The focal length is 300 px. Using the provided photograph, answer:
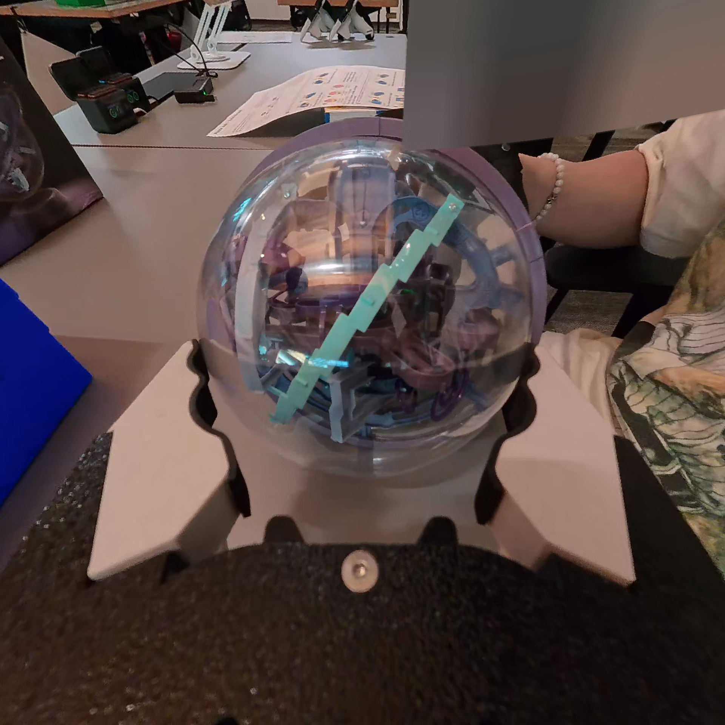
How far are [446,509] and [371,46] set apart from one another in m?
1.480

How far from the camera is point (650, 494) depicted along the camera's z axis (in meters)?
0.066

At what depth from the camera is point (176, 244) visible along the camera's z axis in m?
0.344

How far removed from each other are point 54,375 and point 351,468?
22.0 cm

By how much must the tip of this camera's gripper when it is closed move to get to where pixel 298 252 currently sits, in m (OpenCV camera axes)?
(-0.023, -0.025, -0.044)

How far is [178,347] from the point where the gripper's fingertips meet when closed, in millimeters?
186

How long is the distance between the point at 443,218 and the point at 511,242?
0.034m

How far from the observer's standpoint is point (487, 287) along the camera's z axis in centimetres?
11.5

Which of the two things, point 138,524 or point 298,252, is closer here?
point 138,524

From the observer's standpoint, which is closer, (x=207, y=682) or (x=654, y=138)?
(x=207, y=682)

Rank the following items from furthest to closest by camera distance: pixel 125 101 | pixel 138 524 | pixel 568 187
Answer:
1. pixel 125 101
2. pixel 568 187
3. pixel 138 524

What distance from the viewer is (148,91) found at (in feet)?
2.346

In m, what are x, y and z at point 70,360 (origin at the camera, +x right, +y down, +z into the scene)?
(-0.207, -0.002, 0.215)

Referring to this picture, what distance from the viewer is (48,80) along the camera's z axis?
215.5 cm

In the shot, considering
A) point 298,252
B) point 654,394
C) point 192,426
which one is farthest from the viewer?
point 654,394

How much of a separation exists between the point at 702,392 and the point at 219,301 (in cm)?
32.0

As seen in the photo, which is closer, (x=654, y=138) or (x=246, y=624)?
(x=246, y=624)

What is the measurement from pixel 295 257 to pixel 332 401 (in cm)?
5.2

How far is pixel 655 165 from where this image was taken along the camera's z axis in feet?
0.988

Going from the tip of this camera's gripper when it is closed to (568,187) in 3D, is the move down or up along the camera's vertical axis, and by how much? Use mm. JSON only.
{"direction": "up", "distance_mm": 163}

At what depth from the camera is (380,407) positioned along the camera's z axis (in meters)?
0.112

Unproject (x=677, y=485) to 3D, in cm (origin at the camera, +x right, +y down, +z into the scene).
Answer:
(21.9, 8.5, 21.1)

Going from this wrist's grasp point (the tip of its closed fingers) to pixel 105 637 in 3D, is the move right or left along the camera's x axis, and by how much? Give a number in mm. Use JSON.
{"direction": "left", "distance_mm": 39}

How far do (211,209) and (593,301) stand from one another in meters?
1.559

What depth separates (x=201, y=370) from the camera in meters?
0.117

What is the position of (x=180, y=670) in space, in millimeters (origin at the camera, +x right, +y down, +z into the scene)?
(-24, 41, 40)

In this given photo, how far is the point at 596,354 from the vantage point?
312 millimetres
